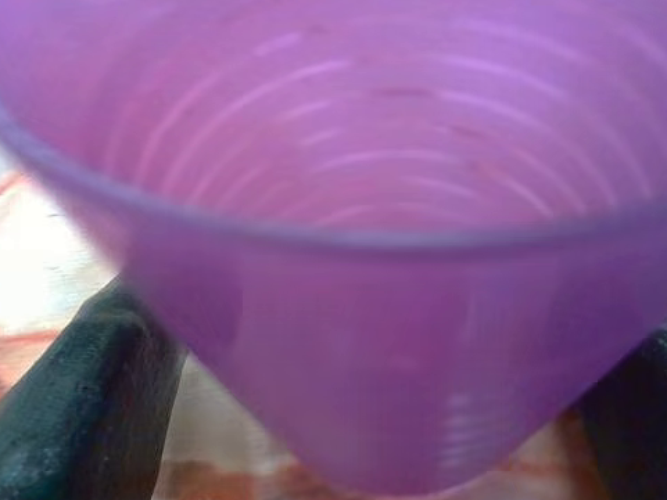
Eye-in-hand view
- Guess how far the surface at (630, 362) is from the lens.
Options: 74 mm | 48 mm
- 74 mm
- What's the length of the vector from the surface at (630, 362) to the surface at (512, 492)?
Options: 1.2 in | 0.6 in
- 1.2 in
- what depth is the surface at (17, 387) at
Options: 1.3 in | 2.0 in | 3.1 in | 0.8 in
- 3.1 in
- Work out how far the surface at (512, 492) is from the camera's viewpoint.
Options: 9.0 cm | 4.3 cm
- 9.0 cm
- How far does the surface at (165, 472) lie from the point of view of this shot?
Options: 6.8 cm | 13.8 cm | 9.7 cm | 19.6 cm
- 9.7 cm
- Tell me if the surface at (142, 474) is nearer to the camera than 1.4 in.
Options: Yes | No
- No
